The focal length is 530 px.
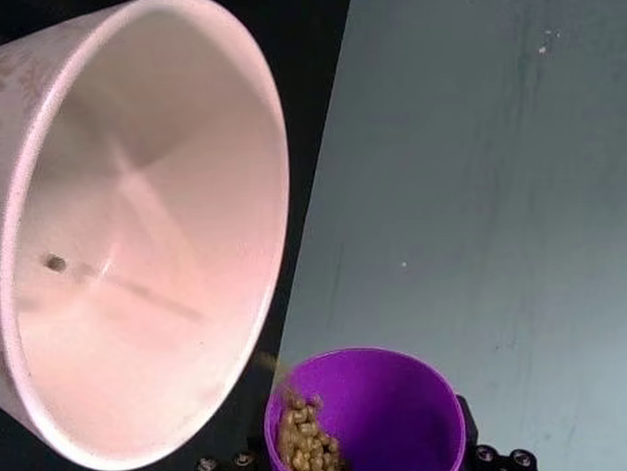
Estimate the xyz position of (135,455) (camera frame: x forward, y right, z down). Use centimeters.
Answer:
(14.5, -4.8, 5.9)

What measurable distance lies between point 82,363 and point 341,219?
58.8cm

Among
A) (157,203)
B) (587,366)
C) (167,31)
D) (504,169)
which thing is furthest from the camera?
(504,169)

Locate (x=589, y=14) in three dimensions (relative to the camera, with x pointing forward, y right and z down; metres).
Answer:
(0.695, 0.372, -0.298)

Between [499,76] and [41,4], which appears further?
[499,76]

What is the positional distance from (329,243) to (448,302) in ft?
0.597

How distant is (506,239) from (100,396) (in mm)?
605

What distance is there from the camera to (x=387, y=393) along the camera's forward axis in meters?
0.165

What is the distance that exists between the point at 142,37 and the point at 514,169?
0.629 metres

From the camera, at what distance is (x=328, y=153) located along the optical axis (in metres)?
0.777

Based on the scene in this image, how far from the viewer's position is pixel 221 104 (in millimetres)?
194

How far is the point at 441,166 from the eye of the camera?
2.368ft

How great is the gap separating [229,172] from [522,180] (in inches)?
22.35

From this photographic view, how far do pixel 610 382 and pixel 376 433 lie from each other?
0.571 metres

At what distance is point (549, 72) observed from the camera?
698mm

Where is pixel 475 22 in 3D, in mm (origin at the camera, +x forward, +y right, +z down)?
(740, 230, -303)

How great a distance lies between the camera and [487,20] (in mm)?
735

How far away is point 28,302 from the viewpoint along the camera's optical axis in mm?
190

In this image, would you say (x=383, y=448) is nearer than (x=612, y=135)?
Yes

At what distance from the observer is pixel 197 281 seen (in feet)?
0.712

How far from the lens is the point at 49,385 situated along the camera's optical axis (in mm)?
163

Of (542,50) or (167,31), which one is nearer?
(167,31)

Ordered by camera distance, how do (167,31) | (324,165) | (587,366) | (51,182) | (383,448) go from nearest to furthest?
(167,31), (383,448), (51,182), (587,366), (324,165)
